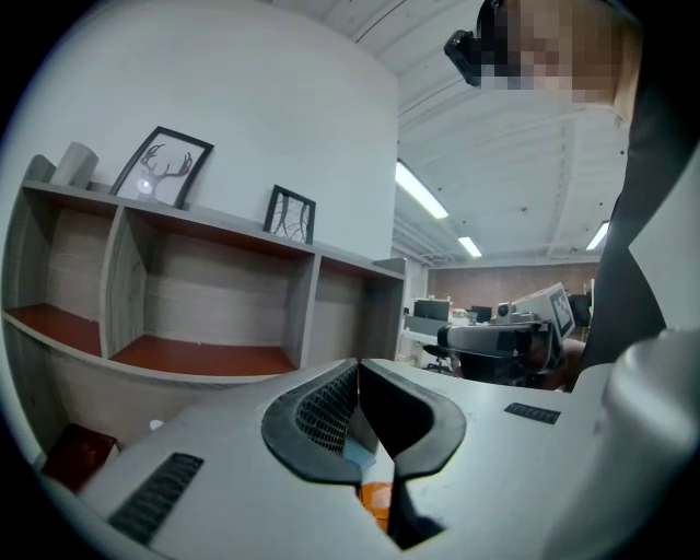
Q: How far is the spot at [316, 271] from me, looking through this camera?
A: 27 cm
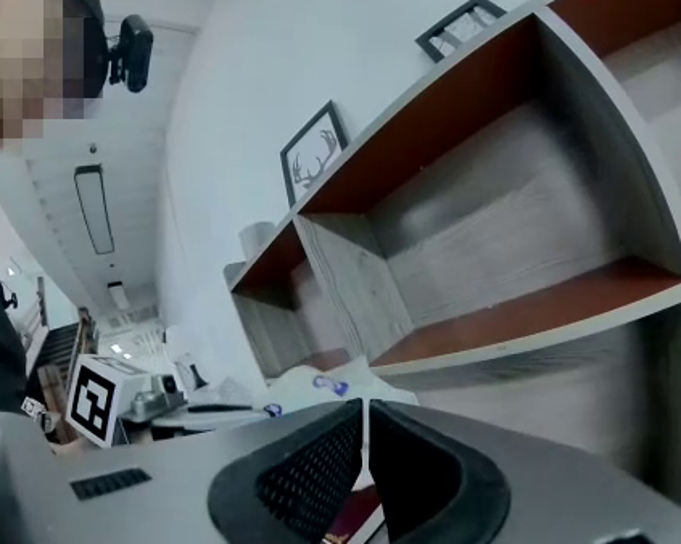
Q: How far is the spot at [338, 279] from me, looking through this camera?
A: 30 cm
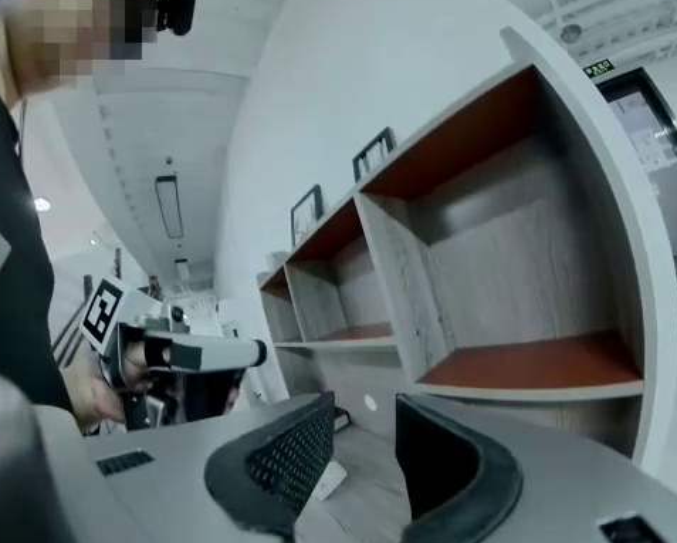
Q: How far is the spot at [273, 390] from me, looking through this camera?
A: 149 cm
